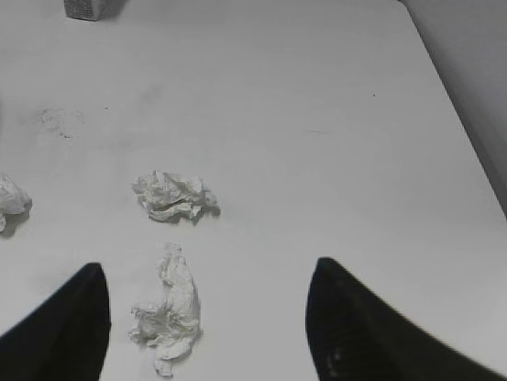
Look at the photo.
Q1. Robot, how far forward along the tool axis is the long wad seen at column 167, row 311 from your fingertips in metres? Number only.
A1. 0.145

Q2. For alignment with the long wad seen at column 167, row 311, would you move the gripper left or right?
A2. left

